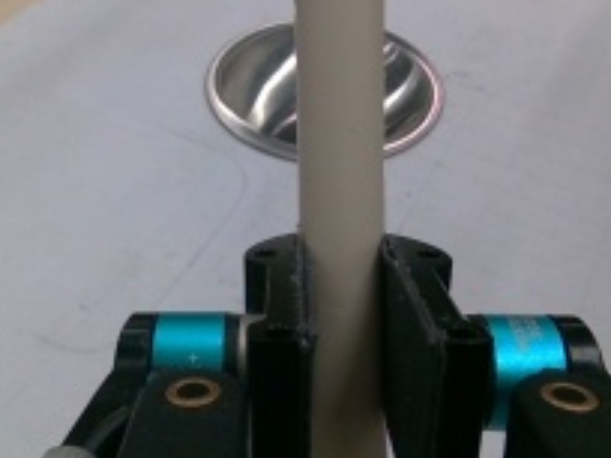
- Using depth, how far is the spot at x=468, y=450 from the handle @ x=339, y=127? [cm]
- Roughly 4.7 cm.
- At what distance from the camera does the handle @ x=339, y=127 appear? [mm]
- Its depth is about 94 mm.
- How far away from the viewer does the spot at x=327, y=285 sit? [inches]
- The spot at x=327, y=285 sits about 3.9 in away.
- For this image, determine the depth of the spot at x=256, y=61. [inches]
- 16.7 in or so.
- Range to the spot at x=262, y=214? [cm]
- Roughly 34.4 cm.
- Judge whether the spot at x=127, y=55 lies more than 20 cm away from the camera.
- yes
